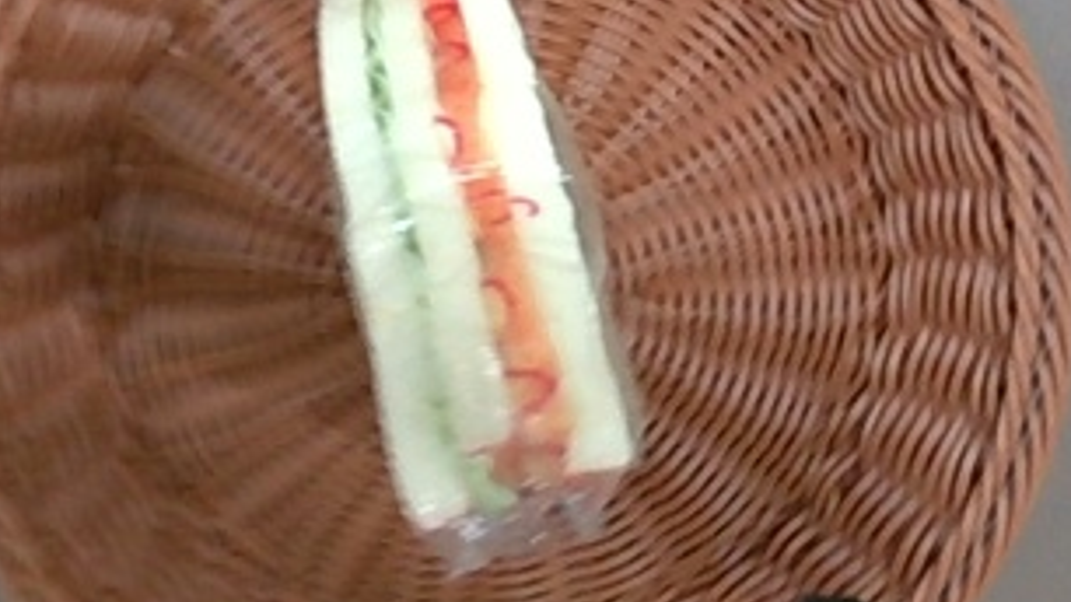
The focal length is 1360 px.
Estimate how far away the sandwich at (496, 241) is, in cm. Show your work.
Actual size: about 5.1 cm
Edge pixels: (346, 274), (586, 222)
Apparent size = sqrt((586 - 346)^2 + (274 - 222)^2) = 246 px
Depth = focal length * actual size / apparent size = 1360 * 5.1 / 246 = 28.2 cm
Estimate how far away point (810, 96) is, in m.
0.369
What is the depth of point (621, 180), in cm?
37.2
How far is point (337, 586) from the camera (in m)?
0.389
